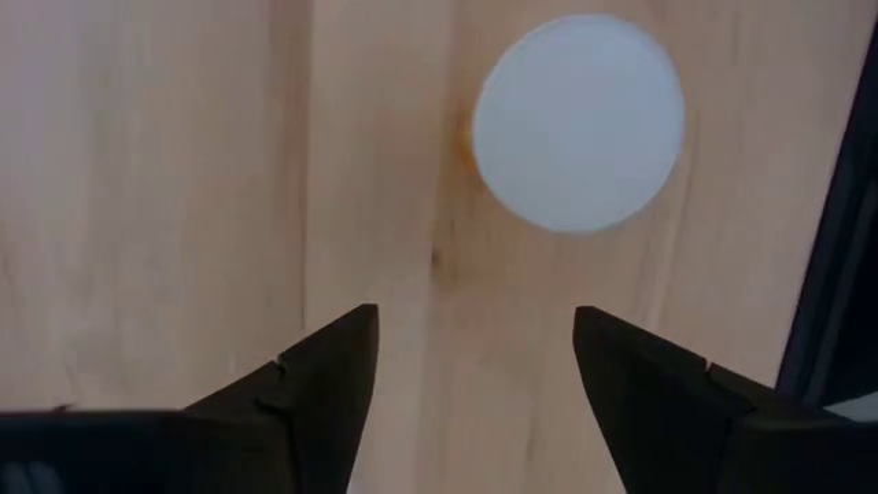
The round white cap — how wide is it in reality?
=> ~4.7 centimeters.
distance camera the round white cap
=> ~9.6 centimeters.
